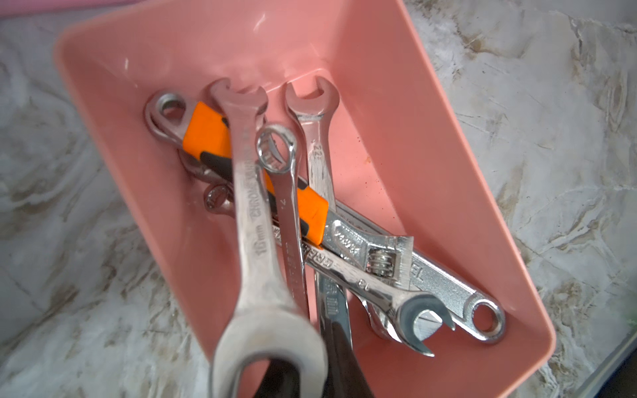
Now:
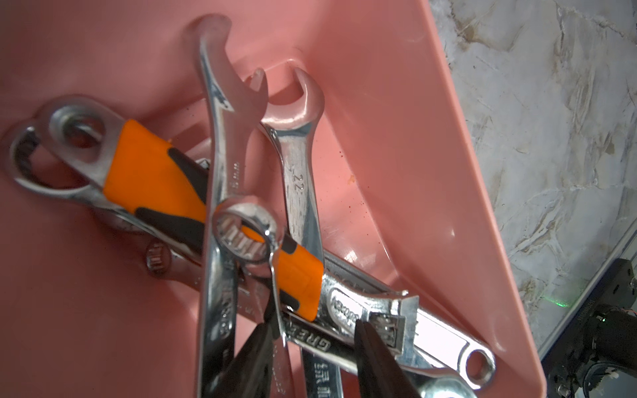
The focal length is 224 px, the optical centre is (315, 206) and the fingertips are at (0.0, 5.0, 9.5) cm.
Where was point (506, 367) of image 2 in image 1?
[517, 322]
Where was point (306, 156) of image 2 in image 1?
[323, 134]
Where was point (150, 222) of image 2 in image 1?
[208, 164]
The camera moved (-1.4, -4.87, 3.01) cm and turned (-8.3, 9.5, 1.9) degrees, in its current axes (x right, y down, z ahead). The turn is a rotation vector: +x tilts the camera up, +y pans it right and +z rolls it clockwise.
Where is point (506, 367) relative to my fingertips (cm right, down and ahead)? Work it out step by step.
In image 1: (517, 322)
Lens distortion: small
With the camera's turn undone = (517, 322) rotated by (8.3, -9.5, -1.9) degrees = (452, 268)
Parallax in y = 268 - 367 = -99 px
Pixels from centre = 268 - 206 = 62 px
Depth = (focal length * move down - pixels from centre * move ahead) / parallax = (224 * (-4.87) - 62 * 3.01) / (-99) = (-1090.88 - 186.62) / (-99) = -1277.5 / (-99) = 12.9 cm
Right of the camera: about 11.1 cm
Down from the camera: about 8.7 cm
From the fingertips = (right, down, depth) - fingertips = (11.1, 8.7, 12.9) - (0.0, 5.0, 9.5) = (11.1, 3.7, 3.4) cm
Is that point where the fingertips would close? no
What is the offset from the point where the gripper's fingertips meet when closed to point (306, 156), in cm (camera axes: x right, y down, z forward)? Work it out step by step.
In image 1: (323, 134)
Lens distortion: small
With the camera's turn undone = (323, 134) rotated by (8.3, -9.5, -1.9) degrees = (282, 96)
Parallax in y = 96 - 156 = -60 px
Pixels from centre = 96 - 206 = -110 px
Depth = (focal length * move down - pixels from centre * move ahead) / parallax = (224 * (-4.87) - (-110) * 3.01) / (-60) = (-1090.88 - (-331.1)) / (-60) = -759.78 / (-60) = 12.7 cm
Right of the camera = (x - centre x) * depth / focal length = (306 - 315) * 12.7 / 224 = -0.5 cm
Down from the camera = (y - centre y) * depth / focal length = (156 - 206) * 12.7 / 224 = -2.8 cm
From the fingertips = (right, down, depth) - fingertips = (-0.5, -2.8, 12.7) - (0.0, 5.0, 9.5) = (-0.5, -7.8, 3.2) cm
Is that point where the fingertips would close? no
